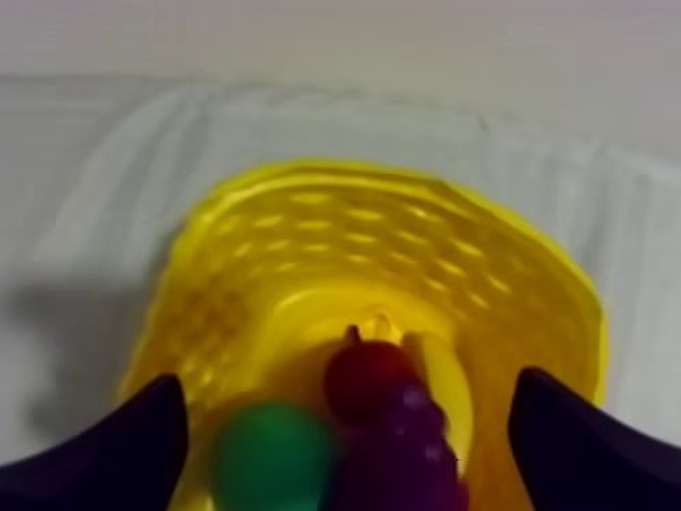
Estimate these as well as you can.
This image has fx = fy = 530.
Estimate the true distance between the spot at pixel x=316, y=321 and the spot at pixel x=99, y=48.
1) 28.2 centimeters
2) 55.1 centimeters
1

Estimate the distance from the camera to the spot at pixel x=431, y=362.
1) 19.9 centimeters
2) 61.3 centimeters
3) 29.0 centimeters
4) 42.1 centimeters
3

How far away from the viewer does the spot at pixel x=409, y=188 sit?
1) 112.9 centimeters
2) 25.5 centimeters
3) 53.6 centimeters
2

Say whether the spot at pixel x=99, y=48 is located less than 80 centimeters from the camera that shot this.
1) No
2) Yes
2

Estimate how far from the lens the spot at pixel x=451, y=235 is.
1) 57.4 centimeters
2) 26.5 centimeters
2

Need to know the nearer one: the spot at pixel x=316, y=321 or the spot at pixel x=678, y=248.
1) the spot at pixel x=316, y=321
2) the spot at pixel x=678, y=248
1

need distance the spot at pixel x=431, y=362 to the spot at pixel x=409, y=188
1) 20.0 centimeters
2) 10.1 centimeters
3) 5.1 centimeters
2

